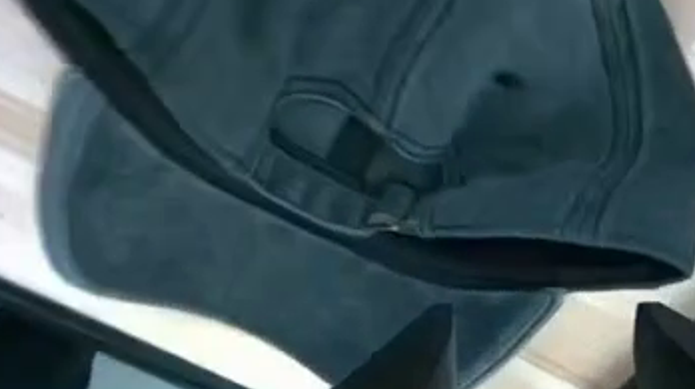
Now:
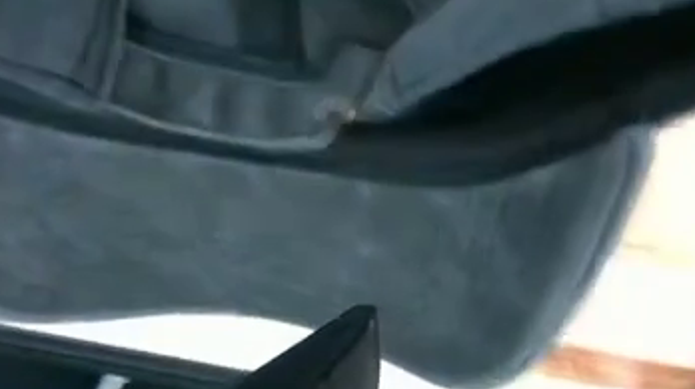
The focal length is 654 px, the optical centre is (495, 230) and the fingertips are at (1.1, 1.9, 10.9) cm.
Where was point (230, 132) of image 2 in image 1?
[307, 211]
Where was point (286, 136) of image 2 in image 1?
[341, 224]
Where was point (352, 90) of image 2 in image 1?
[398, 213]
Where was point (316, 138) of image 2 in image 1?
[361, 231]
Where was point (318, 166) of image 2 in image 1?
[349, 245]
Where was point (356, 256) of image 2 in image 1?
[342, 304]
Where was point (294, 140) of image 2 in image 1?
[345, 228]
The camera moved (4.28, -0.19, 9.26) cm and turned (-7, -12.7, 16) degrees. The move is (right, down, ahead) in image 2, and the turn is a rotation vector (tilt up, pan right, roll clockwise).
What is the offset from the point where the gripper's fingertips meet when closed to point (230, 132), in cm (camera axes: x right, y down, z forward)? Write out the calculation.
Match in image 1: (307, 211)
Lens distortion: small
Corrected for the turn = (307, 211) rotated by (7, 12.7, -16) degrees = (446, 165)
Shift in x = 446 - 230 = 216 px
Pixels from centre = 446 - 495 = -49 px
Depth = (focal length · move right - pixels from centre · move ahead) / shift = (654 · 4.28 - (-49) · 9.26) / 216 = (2799.12 - (-453.74)) / 216 = 3252.86 / 216 = 15.1 cm
Right of the camera = (x - centre x) · depth / focal length = (230 - 495) · 15.1 / 654 = -6.1 cm
Down from the camera = (y - centre y) · depth / focal length = (132 - 230) · 15.1 / 654 = -2.3 cm
Offset = (right, down, depth) - fingertips = (-6.1, -2.3, 15.1) - (1.1, 1.9, 10.9) = (-7.2, -4.2, 4.2) cm
Would the fingertips close on that exact spot? no
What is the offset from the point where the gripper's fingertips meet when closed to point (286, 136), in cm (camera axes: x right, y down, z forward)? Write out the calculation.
Match in image 1: (341, 224)
Lens distortion: small
Corrected for the turn = (341, 224) rotated by (7, 12.7, -16) degrees = (480, 168)
Shift in x = 480 - 286 = 194 px
Pixels from centre = 480 - 495 = -15 px
Depth = (focal length · move right - pixels from centre · move ahead) / shift = (654 · 4.28 - (-15) · 9.26) / 194 = (2799.12 - (-138.9)) / 194 = 2938.02 / 194 = 15.1 cm
Right of the camera = (x - centre x) · depth / focal length = (286 - 495) · 15.1 / 654 = -4.8 cm
Down from the camera = (y - centre y) · depth / focal length = (136 - 230) · 15.1 / 654 = -2.2 cm
Offset = (right, down, depth) - fingertips = (-4.8, -2.2, 15.1) - (1.1, 1.9, 10.9) = (-5.9, -4.1, 4.2) cm
Would the fingertips close on that exact spot? no
